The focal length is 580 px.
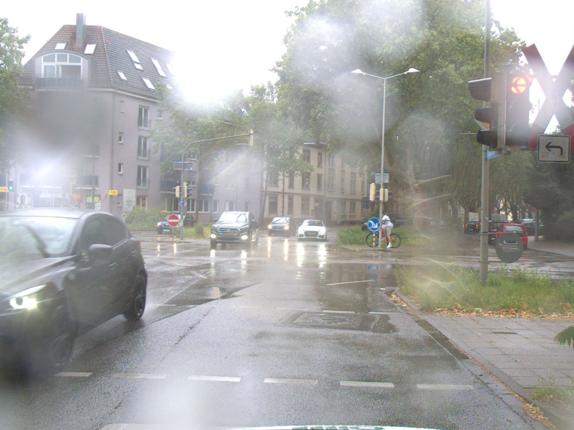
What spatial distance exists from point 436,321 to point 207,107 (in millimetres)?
51610

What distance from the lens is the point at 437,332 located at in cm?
749

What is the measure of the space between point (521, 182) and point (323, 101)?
27.3 m

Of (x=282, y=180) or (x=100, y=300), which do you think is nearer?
(x=100, y=300)

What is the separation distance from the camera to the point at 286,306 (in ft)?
30.2

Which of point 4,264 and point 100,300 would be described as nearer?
point 4,264

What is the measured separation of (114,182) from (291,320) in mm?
48508

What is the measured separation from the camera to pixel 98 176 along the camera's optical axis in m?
53.3

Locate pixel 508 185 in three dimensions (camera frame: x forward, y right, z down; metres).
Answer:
(7.19, 2.78, -0.36)

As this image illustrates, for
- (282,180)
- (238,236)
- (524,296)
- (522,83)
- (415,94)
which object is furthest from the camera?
(282,180)

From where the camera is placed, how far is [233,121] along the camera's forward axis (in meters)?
55.3

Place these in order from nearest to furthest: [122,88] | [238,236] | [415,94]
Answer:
[238,236] → [415,94] → [122,88]

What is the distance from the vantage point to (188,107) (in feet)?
171

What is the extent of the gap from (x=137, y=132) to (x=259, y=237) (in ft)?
99.2

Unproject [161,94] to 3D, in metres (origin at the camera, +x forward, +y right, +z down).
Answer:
(56.06, -12.07, -11.06)

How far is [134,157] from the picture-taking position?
55.7 metres

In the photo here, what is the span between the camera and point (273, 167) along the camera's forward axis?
6520cm

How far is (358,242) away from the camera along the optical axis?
3231cm

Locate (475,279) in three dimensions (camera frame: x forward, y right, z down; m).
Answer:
(11.52, 3.79, 1.24)

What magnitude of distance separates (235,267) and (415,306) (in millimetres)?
17455

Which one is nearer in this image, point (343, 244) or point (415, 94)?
point (343, 244)

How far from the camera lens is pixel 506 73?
7.01 m

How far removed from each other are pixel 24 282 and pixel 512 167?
18.5 feet
